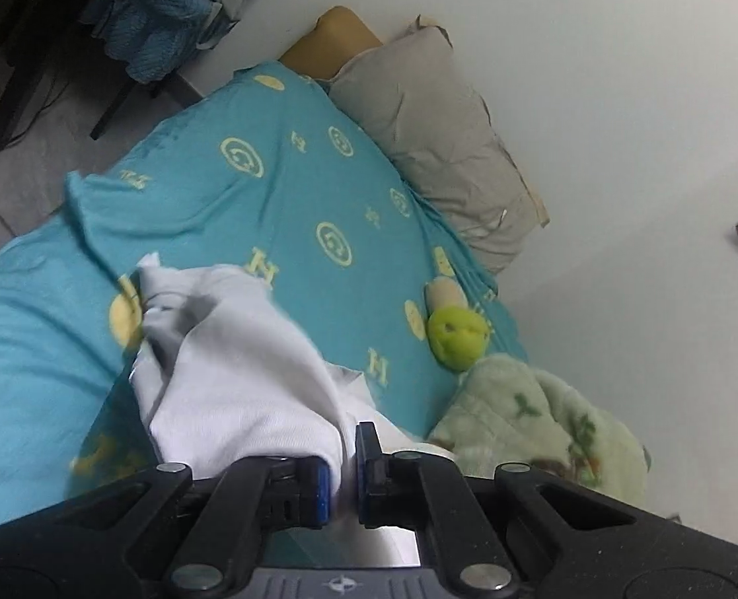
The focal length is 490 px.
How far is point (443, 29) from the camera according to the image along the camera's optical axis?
1.186m

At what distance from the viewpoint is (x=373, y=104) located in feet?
3.758

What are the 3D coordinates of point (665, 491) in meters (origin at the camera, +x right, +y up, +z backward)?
(0.660, -0.415, -0.888)

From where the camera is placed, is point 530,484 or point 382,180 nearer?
point 530,484

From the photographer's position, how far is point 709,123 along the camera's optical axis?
1.276 meters

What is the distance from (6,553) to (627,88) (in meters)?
1.623

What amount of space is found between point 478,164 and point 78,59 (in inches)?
43.82

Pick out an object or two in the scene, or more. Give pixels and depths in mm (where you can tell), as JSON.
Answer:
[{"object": "green plush toy", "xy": [461, 335], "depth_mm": 859}, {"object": "teal bedsheet", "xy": [8, 358], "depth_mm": 271}, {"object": "grey pillow", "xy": [444, 140], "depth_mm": 1188}, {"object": "yellow cushion", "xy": [332, 31], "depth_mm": 1124}, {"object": "white shirt", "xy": [240, 378]}]

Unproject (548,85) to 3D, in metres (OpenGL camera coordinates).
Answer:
(0.529, 0.624, -1.283)

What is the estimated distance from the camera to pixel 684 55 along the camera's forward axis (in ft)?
3.834

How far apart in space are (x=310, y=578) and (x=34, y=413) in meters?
0.298

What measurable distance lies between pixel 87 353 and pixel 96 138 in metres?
0.921

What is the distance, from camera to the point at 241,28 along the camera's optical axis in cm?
122.5

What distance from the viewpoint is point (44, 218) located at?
79.8 centimetres

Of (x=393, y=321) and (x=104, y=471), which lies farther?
(x=393, y=321)

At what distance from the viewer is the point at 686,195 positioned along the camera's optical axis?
1.403m

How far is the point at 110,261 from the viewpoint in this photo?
0.377m

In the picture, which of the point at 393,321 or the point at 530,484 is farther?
the point at 393,321
